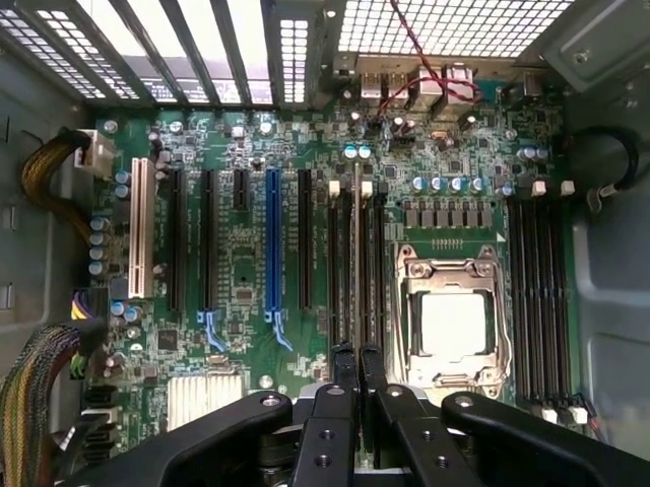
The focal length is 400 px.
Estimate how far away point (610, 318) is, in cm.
24.7
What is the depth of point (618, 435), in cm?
24.1
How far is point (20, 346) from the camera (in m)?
0.200
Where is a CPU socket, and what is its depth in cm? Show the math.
Location: (452, 347)
Opposite edges: (394, 321), (505, 322)
Size in the image = sqrt((505 - 394)**2 + (322 - 321)**2) = 111 px
Actual size ~ 7.6 cm
Depth = focal length * actual size / size in the image = 400 * 7.6 / 111 = 27.4 cm
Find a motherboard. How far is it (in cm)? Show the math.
Location: (262, 240)
Opposite edges: (92, 282), (570, 262)
Size in the image = sqrt((570 - 92)**2 + (282 - 262)**2) = 478 px
Actual size ~ 31.8 cm
Depth = focal length * actual size / size in the image = 400 * 31.8 / 478 = 26.6 cm
